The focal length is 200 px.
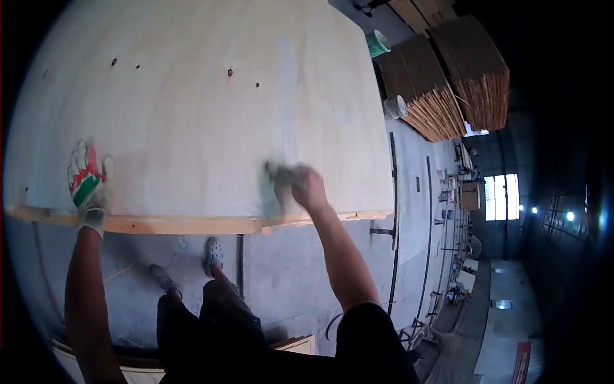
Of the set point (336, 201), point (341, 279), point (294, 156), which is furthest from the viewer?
point (336, 201)

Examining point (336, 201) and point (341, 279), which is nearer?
point (341, 279)

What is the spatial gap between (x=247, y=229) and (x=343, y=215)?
347 mm

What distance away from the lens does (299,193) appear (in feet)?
1.554

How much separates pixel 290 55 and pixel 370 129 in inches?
18.49

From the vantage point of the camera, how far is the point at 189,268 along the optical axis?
42.99 inches

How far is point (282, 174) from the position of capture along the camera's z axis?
19.93 inches

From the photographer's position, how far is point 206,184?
1.375 ft

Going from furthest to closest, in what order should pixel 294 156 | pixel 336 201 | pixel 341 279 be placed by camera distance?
pixel 336 201, pixel 294 156, pixel 341 279

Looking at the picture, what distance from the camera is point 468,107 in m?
2.089

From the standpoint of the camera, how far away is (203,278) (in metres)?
1.142

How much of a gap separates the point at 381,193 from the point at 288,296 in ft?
4.121

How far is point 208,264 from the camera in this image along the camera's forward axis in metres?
1.160

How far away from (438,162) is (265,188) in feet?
17.352

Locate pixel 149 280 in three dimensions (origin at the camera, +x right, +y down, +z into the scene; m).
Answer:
(-0.954, 0.549, 0.848)

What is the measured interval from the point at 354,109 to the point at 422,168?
3515mm

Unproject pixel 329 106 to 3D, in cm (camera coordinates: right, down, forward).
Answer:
(9.7, -31.8, 67.4)

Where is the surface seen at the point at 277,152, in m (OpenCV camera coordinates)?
(-0.072, -0.110, 0.536)

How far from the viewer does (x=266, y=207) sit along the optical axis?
50.9cm

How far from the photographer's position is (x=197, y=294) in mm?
1069

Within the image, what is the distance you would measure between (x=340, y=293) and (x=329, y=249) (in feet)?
0.345

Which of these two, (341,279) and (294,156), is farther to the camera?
(294,156)
